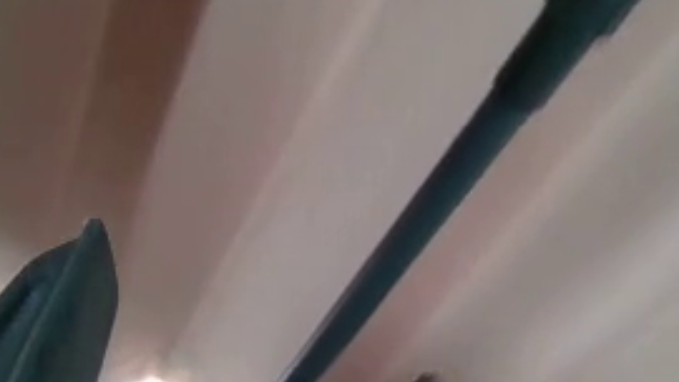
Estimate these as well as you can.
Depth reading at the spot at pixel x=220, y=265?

836 mm, roughly.

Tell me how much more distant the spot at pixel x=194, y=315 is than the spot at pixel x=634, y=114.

236 mm.

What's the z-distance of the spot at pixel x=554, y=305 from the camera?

I'd estimate 743 mm.

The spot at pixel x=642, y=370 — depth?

I'd estimate 743 mm.

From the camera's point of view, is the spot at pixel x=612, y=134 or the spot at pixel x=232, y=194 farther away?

The more distant is the spot at pixel x=232, y=194.

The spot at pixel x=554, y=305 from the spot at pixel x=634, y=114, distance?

Estimated: 190 mm.

